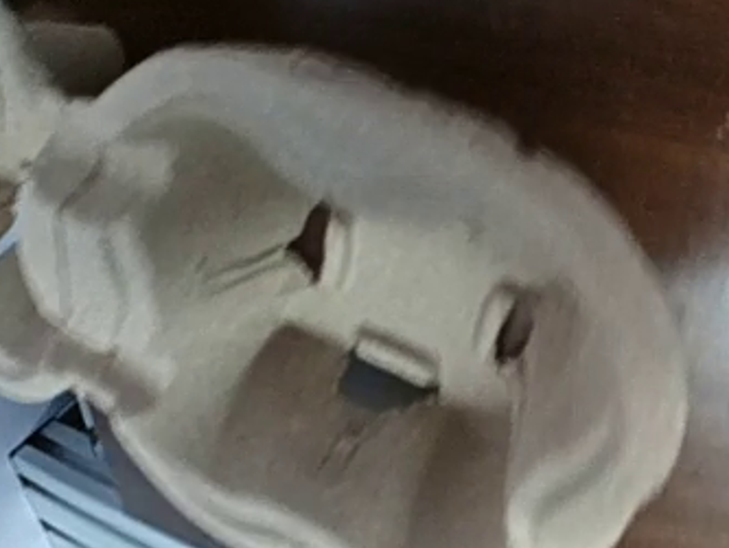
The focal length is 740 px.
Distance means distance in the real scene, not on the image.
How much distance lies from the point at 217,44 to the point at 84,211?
5.2cm

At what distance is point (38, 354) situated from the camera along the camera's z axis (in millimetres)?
142

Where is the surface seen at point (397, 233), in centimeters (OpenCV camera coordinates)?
(0.6, -0.7, 13.0)

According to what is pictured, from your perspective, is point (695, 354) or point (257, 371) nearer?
point (695, 354)

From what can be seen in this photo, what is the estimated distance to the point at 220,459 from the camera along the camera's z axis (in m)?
0.139

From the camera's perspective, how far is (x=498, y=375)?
0.130 meters

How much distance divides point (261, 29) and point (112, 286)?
0.185ft

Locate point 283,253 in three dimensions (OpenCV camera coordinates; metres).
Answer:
(-0.016, -0.004, 0.142)

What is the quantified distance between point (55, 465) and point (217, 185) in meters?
0.226

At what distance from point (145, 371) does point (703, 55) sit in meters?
0.111

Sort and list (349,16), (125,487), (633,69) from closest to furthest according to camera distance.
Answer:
1. (633,69)
2. (349,16)
3. (125,487)

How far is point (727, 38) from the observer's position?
9.7 centimetres

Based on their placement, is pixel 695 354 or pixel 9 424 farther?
pixel 9 424

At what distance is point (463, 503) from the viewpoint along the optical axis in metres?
0.130

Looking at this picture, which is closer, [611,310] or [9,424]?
[611,310]

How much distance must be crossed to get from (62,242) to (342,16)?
0.203 feet

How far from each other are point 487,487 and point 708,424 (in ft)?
0.149

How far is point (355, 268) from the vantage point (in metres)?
0.138

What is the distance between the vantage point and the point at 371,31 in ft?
0.416

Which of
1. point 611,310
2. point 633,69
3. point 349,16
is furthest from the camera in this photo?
point 349,16

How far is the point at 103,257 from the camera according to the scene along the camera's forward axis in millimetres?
114

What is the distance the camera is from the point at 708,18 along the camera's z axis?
3.85 inches

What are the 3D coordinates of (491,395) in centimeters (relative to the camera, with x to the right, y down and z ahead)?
(2.3, 2.2, 13.3)
